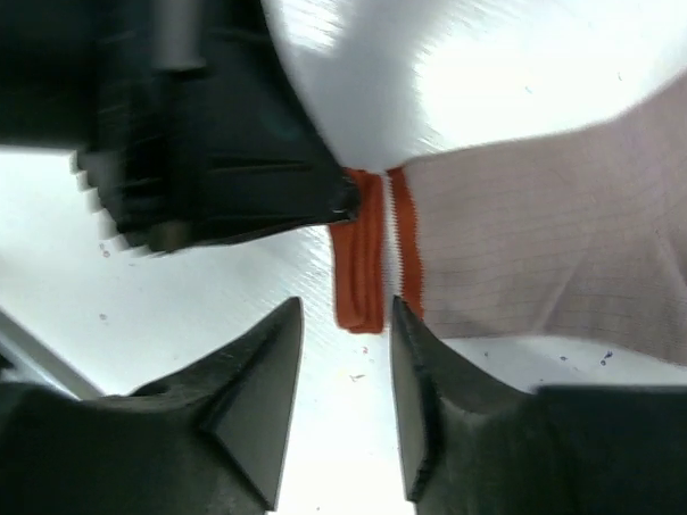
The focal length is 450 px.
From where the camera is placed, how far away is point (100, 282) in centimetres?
27.0

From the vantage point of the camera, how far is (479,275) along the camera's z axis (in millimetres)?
187

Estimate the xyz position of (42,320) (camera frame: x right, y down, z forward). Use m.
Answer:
(-0.194, 0.040, 0.294)

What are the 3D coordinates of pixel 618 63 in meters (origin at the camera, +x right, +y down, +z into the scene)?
(0.100, -0.071, 0.157)

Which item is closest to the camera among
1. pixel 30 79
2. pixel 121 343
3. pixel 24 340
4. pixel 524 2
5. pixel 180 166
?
pixel 30 79

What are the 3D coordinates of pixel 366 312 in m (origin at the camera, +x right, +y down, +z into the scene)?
(0.010, 0.024, 0.199)

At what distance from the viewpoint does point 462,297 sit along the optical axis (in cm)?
19.1

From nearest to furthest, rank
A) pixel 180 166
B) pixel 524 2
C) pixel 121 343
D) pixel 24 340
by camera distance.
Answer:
pixel 180 166, pixel 524 2, pixel 121 343, pixel 24 340

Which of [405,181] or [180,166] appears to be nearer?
[180,166]

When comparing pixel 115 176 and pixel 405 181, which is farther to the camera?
pixel 405 181

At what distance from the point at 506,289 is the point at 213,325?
0.499 feet

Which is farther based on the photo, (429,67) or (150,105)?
(429,67)

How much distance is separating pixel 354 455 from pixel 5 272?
258 millimetres

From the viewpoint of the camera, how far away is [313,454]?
9.13 inches

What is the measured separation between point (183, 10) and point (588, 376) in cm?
18.7

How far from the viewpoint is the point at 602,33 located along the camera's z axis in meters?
0.158

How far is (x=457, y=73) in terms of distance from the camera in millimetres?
179

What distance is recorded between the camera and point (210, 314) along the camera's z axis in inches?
9.56

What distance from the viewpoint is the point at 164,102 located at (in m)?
0.114

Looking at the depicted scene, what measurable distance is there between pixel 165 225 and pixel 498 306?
134 millimetres

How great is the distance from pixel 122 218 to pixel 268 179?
2.16 inches

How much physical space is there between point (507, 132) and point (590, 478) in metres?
0.167

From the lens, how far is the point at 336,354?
21.8 centimetres
